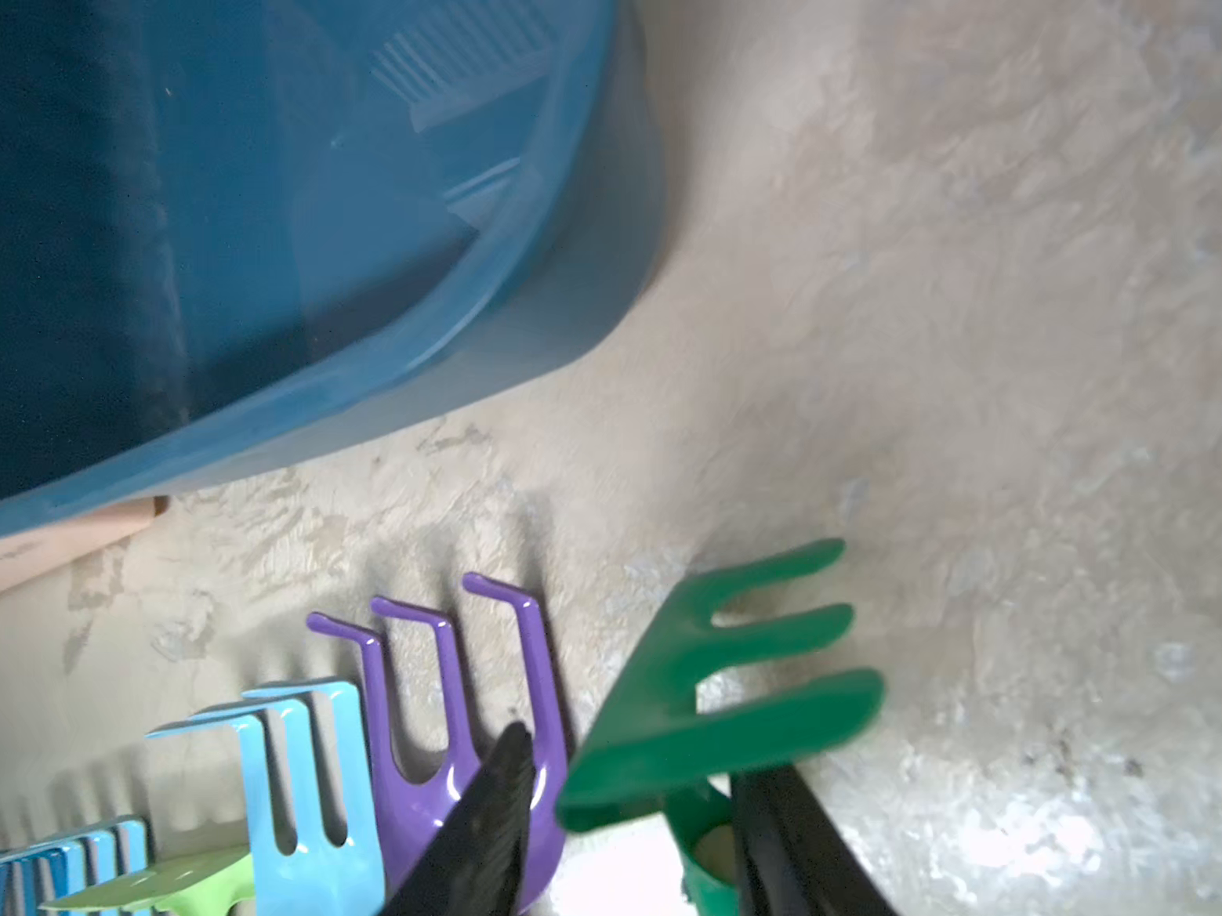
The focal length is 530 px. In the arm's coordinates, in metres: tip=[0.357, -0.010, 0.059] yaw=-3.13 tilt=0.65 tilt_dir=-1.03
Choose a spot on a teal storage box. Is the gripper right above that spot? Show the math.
Teal storage box: pixel (300, 408)
Going straight down, the gripper lands at: (701, 692)
Gap right in the image ≈ -0.051 m
Gap up in the image ≈ 0.059 m
Image right, in the arm's axes = (cos(yaw), sin(yaw)) = (cos(-3.13), sin(-3.13)) = (-1.000, -0.012)
Image up, in the arm's axes = (-sin(yaw), cos(yaw)) = (0.012, -1.000)
Move = gap right * image right + gap up * image up = -0.051 * (-1.000, -0.012) + 0.059 * (0.012, -1.000) = (0.052, -0.058) m
Target = tip + move = (0.357, -0.010) + (0.052, -0.058) = (0.409, -0.068) m
Length of the move = sqrt(0.052^2 + (-0.058)^2) = 0.078 m
Lined up (within 0.02 m)? 0.078 >= 0.02, so no
